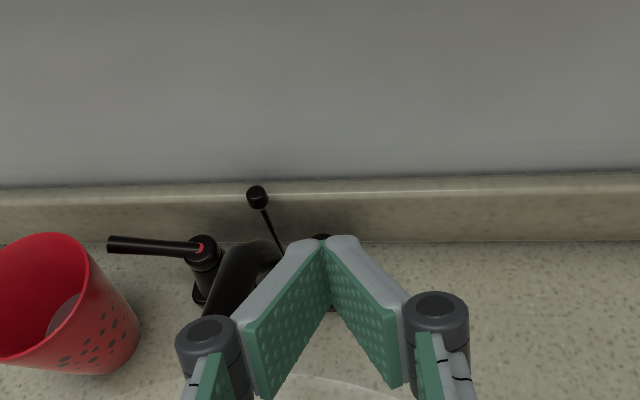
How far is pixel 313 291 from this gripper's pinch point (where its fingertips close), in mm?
11

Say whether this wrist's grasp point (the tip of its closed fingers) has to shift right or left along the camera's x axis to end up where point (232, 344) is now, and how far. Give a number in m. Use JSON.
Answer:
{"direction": "left", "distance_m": 0.024}

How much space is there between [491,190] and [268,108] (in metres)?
0.187

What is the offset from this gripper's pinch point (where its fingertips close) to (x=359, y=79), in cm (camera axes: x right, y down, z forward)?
(2.4, -10.7, 14.4)

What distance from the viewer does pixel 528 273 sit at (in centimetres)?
40.8

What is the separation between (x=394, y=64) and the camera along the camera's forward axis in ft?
0.945

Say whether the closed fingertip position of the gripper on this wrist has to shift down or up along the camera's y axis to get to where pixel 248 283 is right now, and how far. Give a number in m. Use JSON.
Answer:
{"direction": "down", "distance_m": 0.029}

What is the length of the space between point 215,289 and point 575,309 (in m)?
0.300

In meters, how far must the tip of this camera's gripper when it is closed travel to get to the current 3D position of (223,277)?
0.162

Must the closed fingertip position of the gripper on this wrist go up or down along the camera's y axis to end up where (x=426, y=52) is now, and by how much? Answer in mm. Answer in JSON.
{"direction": "up", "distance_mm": 117}

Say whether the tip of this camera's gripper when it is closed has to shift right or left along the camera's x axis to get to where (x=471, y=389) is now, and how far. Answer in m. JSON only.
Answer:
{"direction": "right", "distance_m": 0.030}

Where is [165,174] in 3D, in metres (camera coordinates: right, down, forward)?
(-0.138, -0.023, 0.407)

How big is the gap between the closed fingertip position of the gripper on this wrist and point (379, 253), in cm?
29.1

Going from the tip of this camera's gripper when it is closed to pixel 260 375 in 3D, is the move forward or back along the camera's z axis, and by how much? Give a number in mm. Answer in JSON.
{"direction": "back", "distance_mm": 35}

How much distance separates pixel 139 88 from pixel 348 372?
10.91 inches

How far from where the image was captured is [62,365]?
346mm

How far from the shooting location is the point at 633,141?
0.331 m

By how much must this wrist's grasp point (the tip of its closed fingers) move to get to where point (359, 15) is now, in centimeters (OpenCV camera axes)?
(2.0, -13.3, 10.5)

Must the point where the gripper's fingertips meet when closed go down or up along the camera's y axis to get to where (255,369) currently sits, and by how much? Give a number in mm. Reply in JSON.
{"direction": "down", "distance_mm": 18}

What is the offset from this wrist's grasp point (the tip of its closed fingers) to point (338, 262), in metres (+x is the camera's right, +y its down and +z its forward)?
(0.003, -0.008, -0.015)
